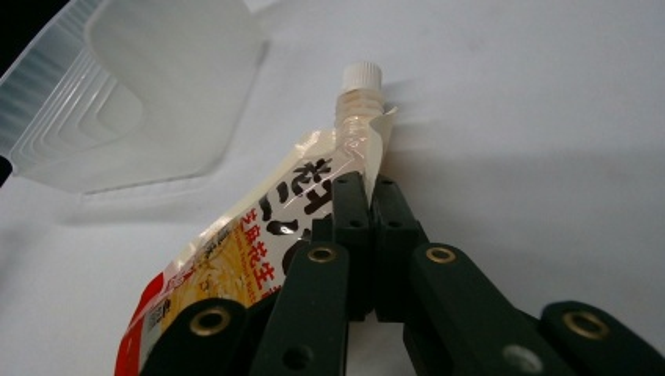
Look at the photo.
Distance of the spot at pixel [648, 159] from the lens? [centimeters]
The spot at pixel [648, 159] appears at a camera distance of 9.5 cm.
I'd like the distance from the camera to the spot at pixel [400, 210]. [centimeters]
The distance from the camera to the spot at pixel [400, 210] is 8.5 cm.
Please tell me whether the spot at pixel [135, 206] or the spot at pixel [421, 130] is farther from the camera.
Depth comparison of the spot at pixel [135, 206] and the spot at pixel [421, 130]: the farther is the spot at pixel [135, 206].
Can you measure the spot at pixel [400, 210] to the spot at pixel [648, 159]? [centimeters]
In the real scene, the spot at pixel [400, 210] and the spot at pixel [648, 159] are separated by 7.4 cm, point to point.
